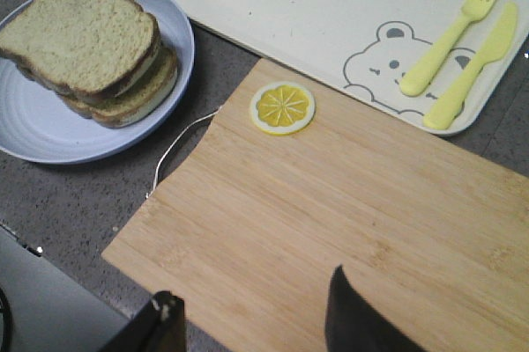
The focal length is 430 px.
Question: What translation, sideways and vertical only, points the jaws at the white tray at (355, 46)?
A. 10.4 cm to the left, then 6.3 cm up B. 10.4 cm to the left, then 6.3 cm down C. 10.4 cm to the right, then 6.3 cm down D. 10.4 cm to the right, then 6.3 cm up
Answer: D

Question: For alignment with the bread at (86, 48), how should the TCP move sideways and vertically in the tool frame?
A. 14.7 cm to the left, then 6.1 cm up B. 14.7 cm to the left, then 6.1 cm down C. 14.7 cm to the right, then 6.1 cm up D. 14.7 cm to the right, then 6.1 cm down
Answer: A

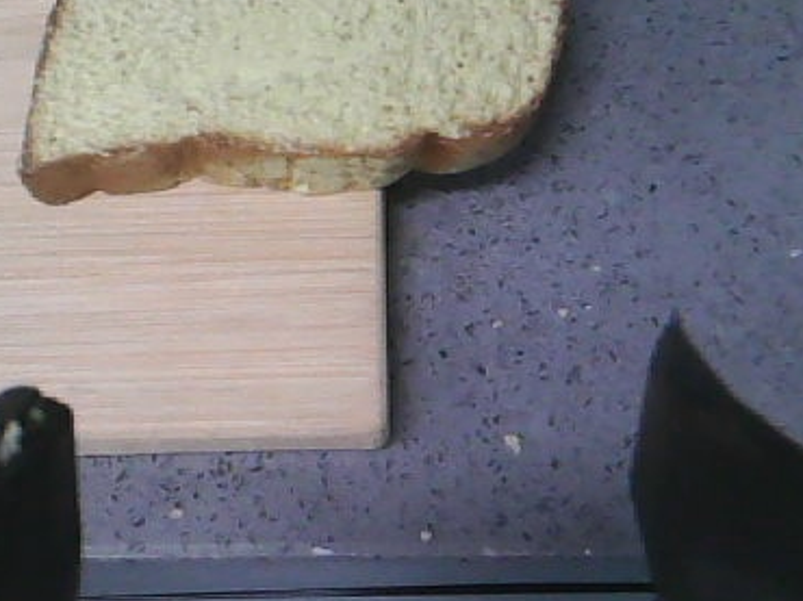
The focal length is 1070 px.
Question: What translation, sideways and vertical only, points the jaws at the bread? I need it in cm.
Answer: 1.0 cm to the left, then 0.8 cm up

